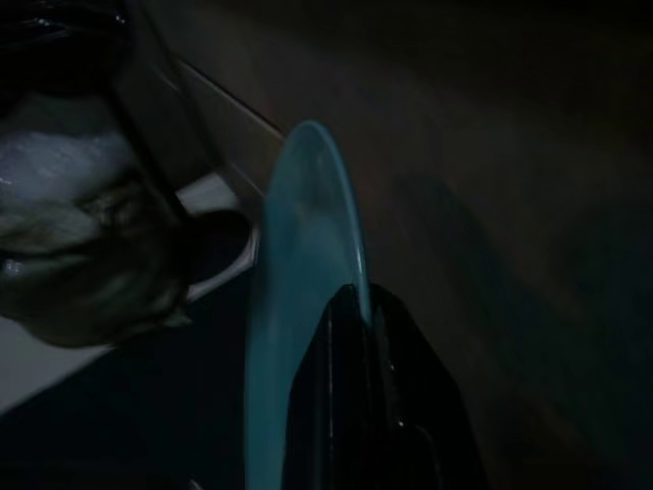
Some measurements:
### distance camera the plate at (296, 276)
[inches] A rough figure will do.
8

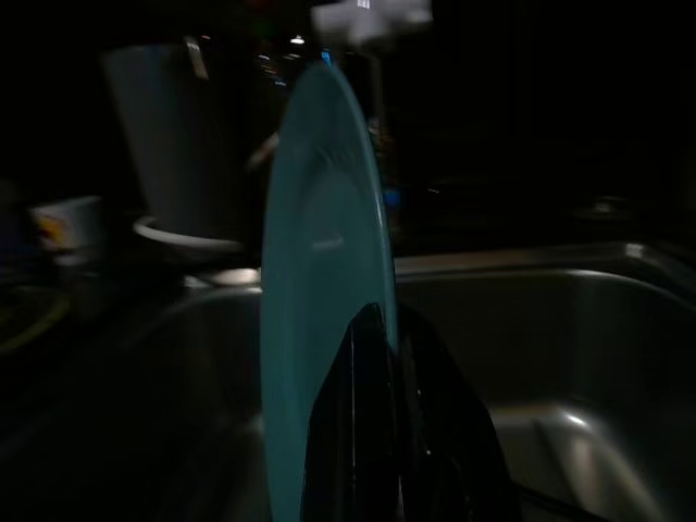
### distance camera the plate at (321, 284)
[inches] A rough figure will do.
8

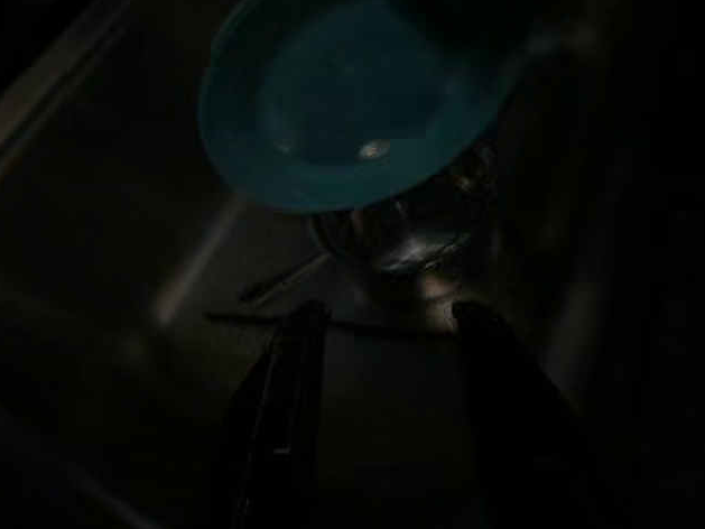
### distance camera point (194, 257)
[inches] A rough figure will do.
16

